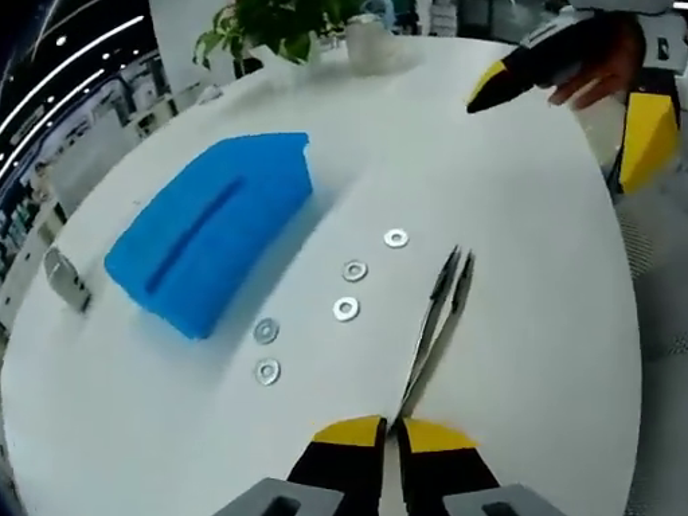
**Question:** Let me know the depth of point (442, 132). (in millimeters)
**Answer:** Around 298 millimeters

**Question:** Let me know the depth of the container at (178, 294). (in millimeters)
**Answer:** Around 145 millimeters

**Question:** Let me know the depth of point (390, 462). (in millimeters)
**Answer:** Around 108 millimeters

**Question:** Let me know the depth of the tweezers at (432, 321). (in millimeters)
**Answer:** Around 152 millimeters

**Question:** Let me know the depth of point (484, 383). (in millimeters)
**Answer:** Around 122 millimeters

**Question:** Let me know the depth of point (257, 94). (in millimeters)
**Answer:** Around 632 millimeters

